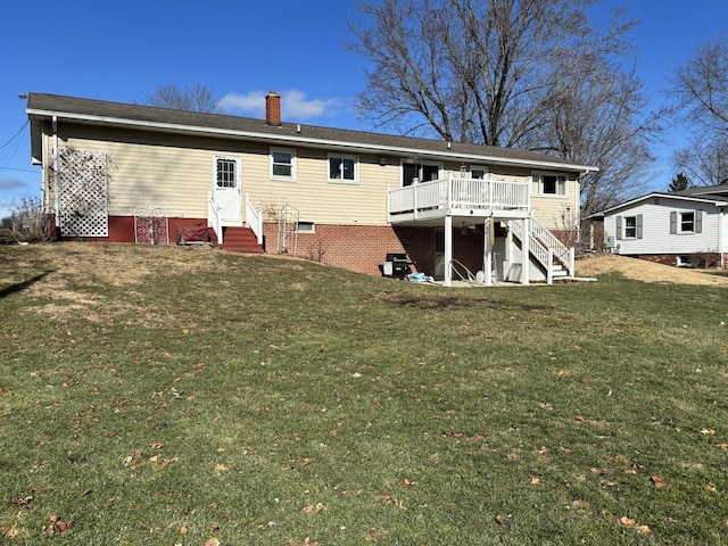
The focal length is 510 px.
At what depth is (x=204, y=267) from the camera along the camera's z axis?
11828 millimetres

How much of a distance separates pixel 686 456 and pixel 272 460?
3264mm

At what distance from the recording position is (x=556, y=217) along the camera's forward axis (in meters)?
22.2

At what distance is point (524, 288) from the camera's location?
14969mm

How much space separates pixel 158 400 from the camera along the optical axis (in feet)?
16.9

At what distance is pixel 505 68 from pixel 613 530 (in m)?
33.7

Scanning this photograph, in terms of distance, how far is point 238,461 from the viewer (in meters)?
4.00

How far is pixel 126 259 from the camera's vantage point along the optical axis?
1173 cm

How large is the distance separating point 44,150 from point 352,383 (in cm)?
1279

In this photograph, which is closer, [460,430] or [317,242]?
[460,430]

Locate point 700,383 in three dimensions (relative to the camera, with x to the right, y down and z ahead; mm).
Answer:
(3833, 1265, 5797)

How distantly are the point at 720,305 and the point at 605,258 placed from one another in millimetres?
9877

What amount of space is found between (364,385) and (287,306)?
4146mm

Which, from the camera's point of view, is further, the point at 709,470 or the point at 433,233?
the point at 433,233

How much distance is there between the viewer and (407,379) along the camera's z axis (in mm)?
6020

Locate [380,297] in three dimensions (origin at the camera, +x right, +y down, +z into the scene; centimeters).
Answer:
(36, 54, 1118)

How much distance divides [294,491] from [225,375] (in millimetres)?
2643

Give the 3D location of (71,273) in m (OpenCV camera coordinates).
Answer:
(-5.86, 0.01, 10.17)

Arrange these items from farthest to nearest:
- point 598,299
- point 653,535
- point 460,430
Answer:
point 598,299
point 460,430
point 653,535

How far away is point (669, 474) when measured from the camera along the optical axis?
3711 mm

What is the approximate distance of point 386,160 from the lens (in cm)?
1886

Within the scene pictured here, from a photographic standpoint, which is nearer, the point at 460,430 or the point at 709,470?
the point at 709,470

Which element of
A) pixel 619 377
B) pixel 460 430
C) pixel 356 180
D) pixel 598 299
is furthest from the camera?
pixel 356 180
